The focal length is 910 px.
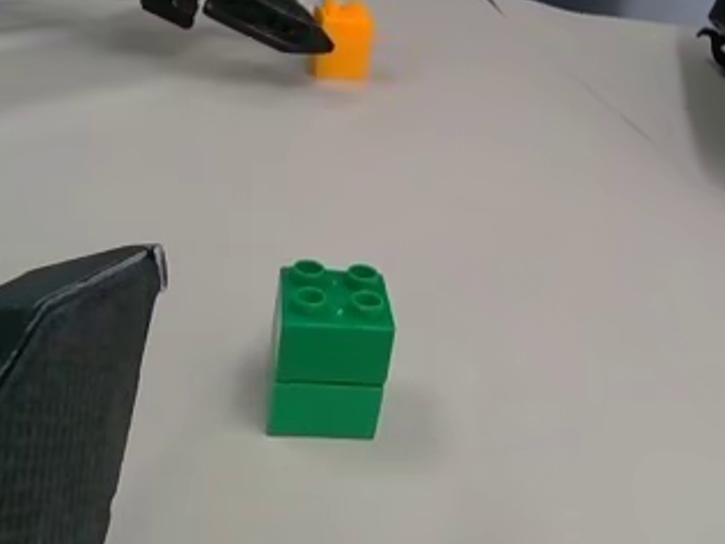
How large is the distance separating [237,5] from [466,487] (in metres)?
0.32

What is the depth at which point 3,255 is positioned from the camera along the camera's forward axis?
31.7 cm

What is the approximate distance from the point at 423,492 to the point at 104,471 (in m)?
0.17

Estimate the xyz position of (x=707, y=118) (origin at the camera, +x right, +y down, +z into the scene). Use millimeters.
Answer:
(237, -105, 600)

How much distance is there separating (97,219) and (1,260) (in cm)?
4.3

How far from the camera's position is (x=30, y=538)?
71mm

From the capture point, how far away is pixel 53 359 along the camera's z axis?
75mm

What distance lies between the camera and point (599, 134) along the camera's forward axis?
535 millimetres

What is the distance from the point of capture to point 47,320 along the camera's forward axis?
75mm

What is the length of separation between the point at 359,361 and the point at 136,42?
0.34 meters

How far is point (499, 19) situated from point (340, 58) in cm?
25.5

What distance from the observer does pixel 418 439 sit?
270mm

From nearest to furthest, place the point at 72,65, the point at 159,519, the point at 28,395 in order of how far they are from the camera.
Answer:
the point at 28,395, the point at 159,519, the point at 72,65

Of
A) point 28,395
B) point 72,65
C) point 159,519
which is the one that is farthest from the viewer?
point 72,65

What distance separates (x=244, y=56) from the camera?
54.0 centimetres

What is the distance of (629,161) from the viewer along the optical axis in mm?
501

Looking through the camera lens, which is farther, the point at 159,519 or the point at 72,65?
the point at 72,65

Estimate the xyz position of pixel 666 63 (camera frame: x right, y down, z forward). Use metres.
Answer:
(0.245, -0.168, 0.703)

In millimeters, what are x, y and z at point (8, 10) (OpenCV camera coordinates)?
(-205, -152, 529)

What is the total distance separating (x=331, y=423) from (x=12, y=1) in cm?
40.7

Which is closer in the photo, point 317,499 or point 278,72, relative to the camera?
point 317,499

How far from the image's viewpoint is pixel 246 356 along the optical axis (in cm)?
29.1
